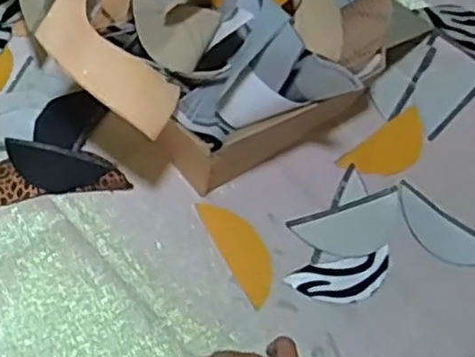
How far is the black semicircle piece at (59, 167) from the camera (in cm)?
66.4
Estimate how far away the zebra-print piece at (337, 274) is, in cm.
63.0
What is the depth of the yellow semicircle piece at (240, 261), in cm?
64.2
